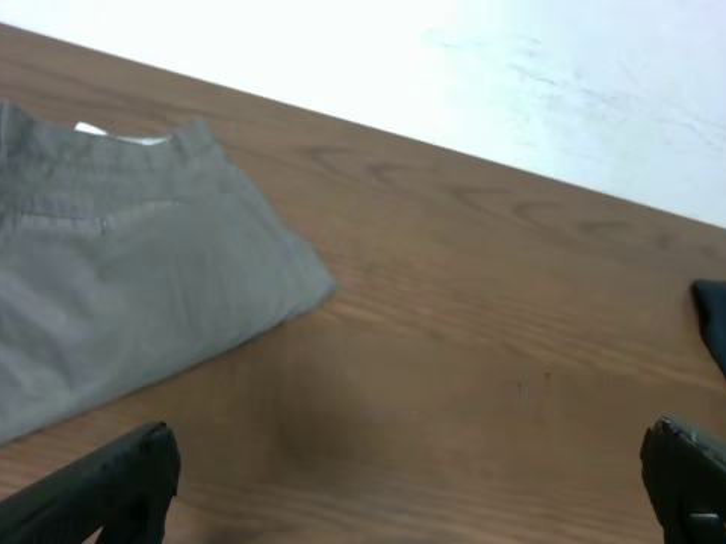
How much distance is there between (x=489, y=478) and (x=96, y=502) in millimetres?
376

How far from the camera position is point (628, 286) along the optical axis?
605mm

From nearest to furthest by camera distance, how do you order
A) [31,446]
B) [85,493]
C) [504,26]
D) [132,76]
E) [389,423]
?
[85,493]
[31,446]
[389,423]
[504,26]
[132,76]

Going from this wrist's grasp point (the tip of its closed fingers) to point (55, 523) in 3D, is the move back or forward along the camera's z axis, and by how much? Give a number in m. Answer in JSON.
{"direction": "back", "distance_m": 0.028}

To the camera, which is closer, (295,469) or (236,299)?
(295,469)

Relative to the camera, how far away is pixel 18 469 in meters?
0.333

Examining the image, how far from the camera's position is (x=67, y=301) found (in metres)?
0.386

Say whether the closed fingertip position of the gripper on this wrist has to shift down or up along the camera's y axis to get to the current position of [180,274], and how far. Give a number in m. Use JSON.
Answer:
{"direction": "up", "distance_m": 0.032}

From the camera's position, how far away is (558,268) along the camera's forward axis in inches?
23.37

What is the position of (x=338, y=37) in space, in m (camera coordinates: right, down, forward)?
(-0.029, -0.290, 0.611)

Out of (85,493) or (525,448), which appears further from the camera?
(525,448)

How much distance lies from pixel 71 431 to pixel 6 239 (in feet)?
0.535

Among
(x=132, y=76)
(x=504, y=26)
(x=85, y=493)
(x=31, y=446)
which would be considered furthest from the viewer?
(x=132, y=76)

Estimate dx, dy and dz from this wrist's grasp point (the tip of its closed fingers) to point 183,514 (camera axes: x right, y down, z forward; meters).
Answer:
(-0.125, 0.126, 0.239)

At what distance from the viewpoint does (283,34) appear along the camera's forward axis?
0.616 m

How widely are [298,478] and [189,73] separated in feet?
1.781

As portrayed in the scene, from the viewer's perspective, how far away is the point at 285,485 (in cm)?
35.8

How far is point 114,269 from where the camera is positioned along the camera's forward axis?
1.362 feet

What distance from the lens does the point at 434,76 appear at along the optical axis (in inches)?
24.86

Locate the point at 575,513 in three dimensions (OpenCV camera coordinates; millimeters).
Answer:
(176, 200, 389)

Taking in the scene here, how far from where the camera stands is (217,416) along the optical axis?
1.253 feet

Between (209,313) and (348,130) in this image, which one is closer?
(209,313)

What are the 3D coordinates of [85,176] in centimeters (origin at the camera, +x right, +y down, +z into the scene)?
(-25.0, -8.7, 47.0)

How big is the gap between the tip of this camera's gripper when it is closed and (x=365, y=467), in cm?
30.8

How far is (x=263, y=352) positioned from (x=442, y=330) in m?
0.174

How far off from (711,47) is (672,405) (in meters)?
0.441

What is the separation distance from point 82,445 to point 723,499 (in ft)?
1.250
